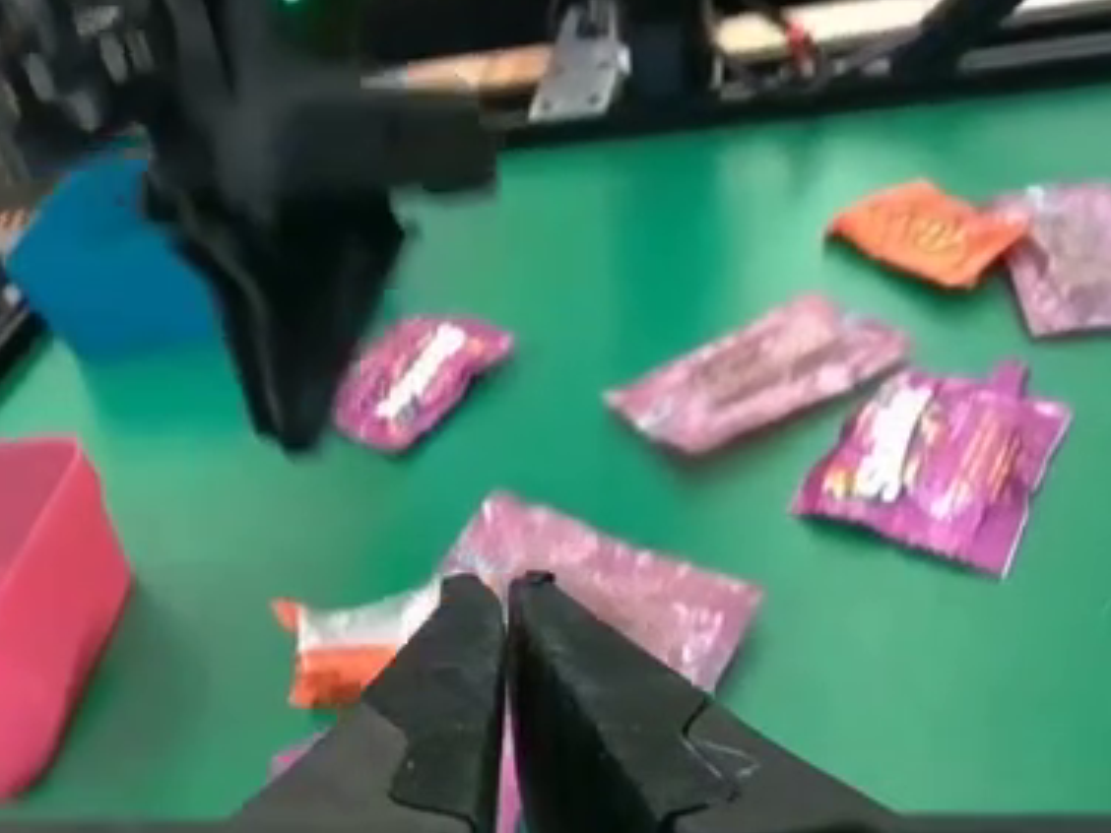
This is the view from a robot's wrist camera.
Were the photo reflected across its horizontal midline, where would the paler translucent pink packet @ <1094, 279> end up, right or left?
right

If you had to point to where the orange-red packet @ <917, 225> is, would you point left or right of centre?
right

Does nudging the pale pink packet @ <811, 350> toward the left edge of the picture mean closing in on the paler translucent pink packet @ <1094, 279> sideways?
no

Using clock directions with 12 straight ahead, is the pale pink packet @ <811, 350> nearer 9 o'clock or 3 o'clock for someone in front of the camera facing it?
9 o'clock

